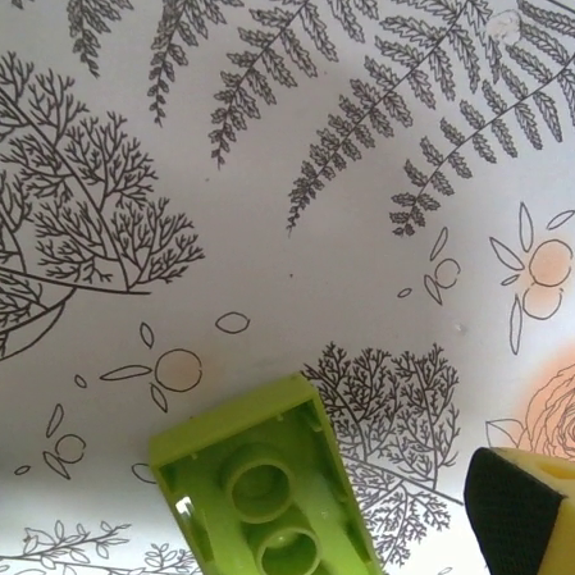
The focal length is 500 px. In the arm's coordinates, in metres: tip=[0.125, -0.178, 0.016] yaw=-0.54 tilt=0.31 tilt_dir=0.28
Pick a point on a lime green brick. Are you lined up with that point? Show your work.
Lime green brick: pixel (251, 475)
Spot straight below the gripper: (223, 472)
Offset right in the picture ≈ 0.005 m
Offset up in the picture ≈ -0.001 m
Picture right, in the arm's axes = (cos(yaw), sin(yaw)) = (cos(-0.54), sin(-0.54)) = (0.858, -0.514)
Picture up, in the arm's axes = (-sin(yaw), cos(yaw)) = (0.514, 0.858)
Move = offset right · picture right + offset up · picture up = 0.005 · (0.858, -0.514) + (-0.001) · (0.514, 0.858) = (0.004, -0.003) m
Goal = tip + move = (0.125, -0.178) + (0.004, -0.003) = (0.129, -0.181) m
Distance to move = √(0.004² + (-0.003)²) = 0.005 m
Lined up (within 0.02 m)? 0.005 < 0.02, so yes
